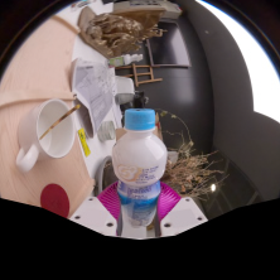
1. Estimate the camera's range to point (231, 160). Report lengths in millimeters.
1765 millimeters
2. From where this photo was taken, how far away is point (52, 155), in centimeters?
10.3 centimeters
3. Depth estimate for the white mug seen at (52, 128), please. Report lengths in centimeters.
13.0 centimeters
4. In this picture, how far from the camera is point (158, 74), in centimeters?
203.1 centimeters
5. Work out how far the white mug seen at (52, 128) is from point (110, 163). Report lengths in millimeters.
326 millimeters
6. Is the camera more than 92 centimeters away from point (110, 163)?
no
